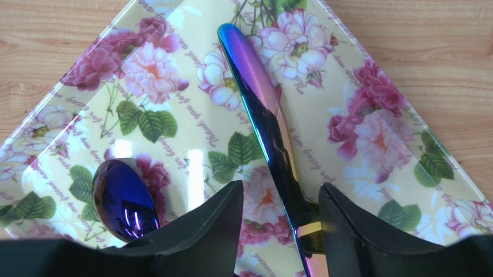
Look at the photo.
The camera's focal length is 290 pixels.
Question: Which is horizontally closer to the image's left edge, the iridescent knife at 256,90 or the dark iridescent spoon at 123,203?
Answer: the dark iridescent spoon

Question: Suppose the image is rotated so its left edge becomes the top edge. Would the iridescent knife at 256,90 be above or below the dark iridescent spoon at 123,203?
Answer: below

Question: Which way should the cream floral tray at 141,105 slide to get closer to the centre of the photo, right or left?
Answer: right

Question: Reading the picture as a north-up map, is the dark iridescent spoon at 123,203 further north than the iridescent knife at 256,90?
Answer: no

